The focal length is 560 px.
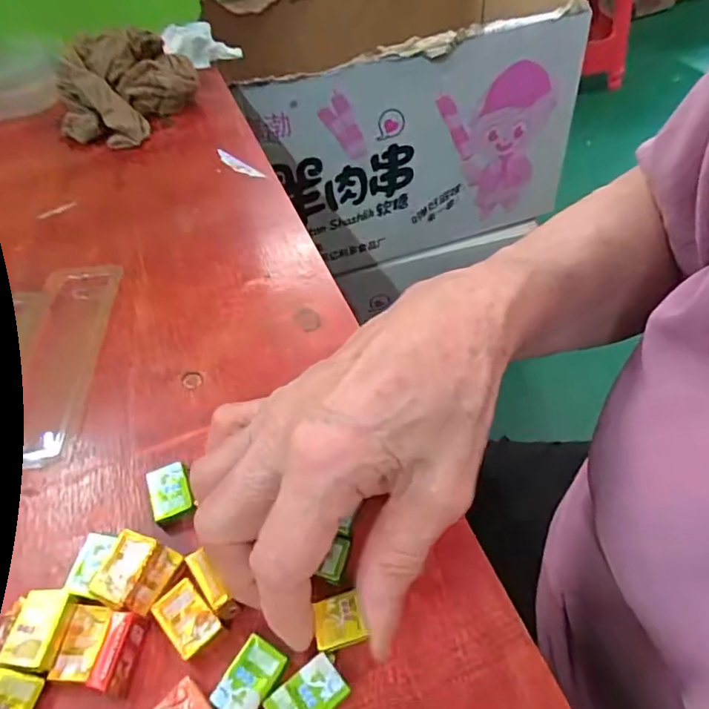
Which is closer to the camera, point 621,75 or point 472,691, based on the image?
point 472,691

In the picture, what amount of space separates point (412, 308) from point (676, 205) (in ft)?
0.491

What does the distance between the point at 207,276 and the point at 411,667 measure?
24.1 cm

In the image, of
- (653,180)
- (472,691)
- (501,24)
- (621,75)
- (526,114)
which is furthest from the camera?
(621,75)

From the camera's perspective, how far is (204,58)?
54.5 cm

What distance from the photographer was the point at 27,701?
0.634 feet

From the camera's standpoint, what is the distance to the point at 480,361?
19.3 centimetres

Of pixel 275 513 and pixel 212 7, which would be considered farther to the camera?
pixel 212 7

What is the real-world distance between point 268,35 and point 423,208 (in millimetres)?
464

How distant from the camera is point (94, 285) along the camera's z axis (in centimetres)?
33.8

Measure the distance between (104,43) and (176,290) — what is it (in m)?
0.264

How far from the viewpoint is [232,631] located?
0.686 ft

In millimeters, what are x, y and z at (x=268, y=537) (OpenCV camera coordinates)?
(-27, 57, 175)

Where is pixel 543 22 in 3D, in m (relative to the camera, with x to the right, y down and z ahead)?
(0.235, -0.411, 0.689)

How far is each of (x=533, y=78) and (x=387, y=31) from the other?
46.9cm

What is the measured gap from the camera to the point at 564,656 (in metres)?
0.296

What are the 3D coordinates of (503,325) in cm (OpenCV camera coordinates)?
(5.4, -1.1, 20.3)

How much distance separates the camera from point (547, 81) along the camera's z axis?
754 millimetres

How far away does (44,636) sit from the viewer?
0.199 m

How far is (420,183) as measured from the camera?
798 mm

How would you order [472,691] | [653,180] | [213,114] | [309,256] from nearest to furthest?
1. [472,691]
2. [653,180]
3. [309,256]
4. [213,114]

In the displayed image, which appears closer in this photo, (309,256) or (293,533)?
(293,533)

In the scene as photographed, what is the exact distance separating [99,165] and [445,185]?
1.692 feet
